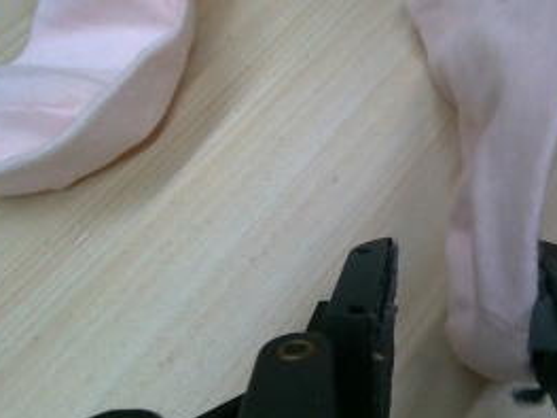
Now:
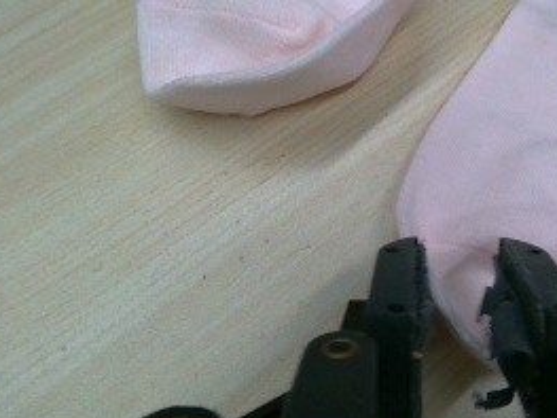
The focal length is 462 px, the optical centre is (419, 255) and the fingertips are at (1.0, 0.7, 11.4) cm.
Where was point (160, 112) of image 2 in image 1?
out of view
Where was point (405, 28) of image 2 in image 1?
[197, 79]
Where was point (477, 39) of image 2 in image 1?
[265, 71]
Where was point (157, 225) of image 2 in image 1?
out of view
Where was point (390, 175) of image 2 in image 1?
[194, 212]
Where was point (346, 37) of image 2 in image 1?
[105, 107]
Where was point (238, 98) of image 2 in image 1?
[33, 178]
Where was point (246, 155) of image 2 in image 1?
[64, 224]
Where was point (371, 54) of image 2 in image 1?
[155, 111]
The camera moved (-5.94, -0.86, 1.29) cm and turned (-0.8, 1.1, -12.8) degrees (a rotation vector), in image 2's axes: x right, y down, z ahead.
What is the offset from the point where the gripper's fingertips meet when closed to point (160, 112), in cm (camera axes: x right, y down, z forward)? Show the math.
Match in image 1: out of view, so can't triangulate
Depth by eye ≈ 12.6 cm
Right of the camera = (x − centre x) × depth / focal length = (160 − 419) × 12.6 / 462 = -7.1 cm
Down from the camera = (y − centre y) × depth / focal length = (112 − 255) × 12.6 / 462 = -3.9 cm
From the fingertips = (right, down, depth) − fingertips = (-7.1, -3.9, 12.6) − (1.0, 0.7, 11.4) = (-8.1, -4.6, 1.2) cm
Between the fingers? no
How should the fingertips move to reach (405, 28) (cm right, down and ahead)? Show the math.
Match in image 1: (197, 79)
Lens distortion: small
Without the rotation = (197, 79) rotated by (0.8, -1.1, 12.8) degrees = (231, 23)
Disparity in x = 231 − 405 = -174 px
Pixels from centre = 231 − 419 = -188 px
Depth = (focal length × move right − pixels from centre × move ahead) / disparity = (462 × (-5.94) − (-188) × 1.29) / (-174) = (-2744.28 − (-242.52)) / (-174) = -2501.76 / (-174) = 14.4 cm
Right of the camera = (x − centre x) × depth / focal length = (405 − 419) × 14.4 / 462 = -0.4 cm
Down from the camera = (y − centre y) × depth / focal length = (28 − 255) × 14.4 / 462 = -7.1 cm
From the fingertips = (right, down, depth) − fingertips = (-0.4, -7.1, 14.4) − (1.0, 0.7, 11.4) = (-1.4, -7.8, 3.0) cm
Between the fingers? no
